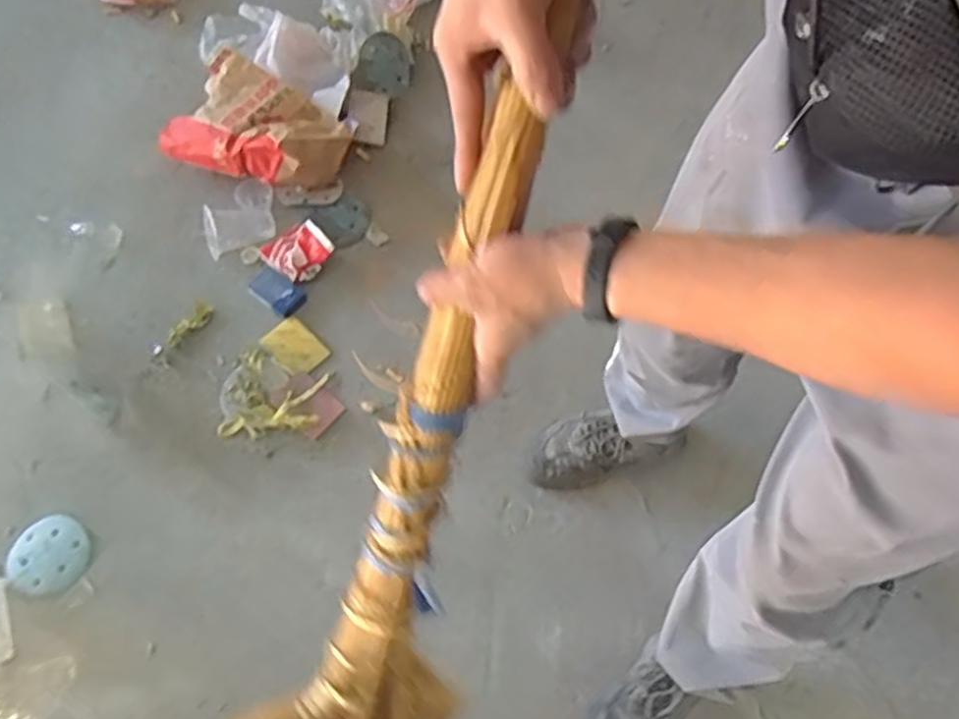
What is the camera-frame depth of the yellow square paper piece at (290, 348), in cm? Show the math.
Opposite edges: (274, 326), (316, 369)
Real size parallel to the image plane ≈ 10.1 cm
Apparent size = √((316 − 274)² + (369 − 326)²) = 60 px
Focal length ≈ 750 px
Distance = focal length × real size / apparent size = 750 × 10.1 / 60 = 126.2 cm
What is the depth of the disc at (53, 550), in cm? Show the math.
Opposite edges: (6, 555), (93, 555)
Real size parallel to the image plane ≈ 12.9 cm
Apparent size = 93 − 6 = 87 px
Distance = focal length × real size / apparent size = 750 × 12.9 / 87 = 111.2 cm
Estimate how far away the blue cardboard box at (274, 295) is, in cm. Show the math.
Opposite edges: (257, 271), (298, 309)
Real size parallel to the image plane ≈ 9.6 cm
Apparent size = √((298 − 257)² + (309 − 271)²) = 56 px
Distance = focal length × real size / apparent size = 750 × 9.6 / 56 = 128.6 cm
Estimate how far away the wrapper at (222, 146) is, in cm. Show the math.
Opposite edges: (159, 135), (284, 162)
Real size parallel to the image plane ≈ 22.9 cm
Apparent size = √((284 − 159)² + (162 − 135)²) = 128 px
Distance = focal length × real size / apparent size = 750 × 22.9 / 128 = 134.2 cm
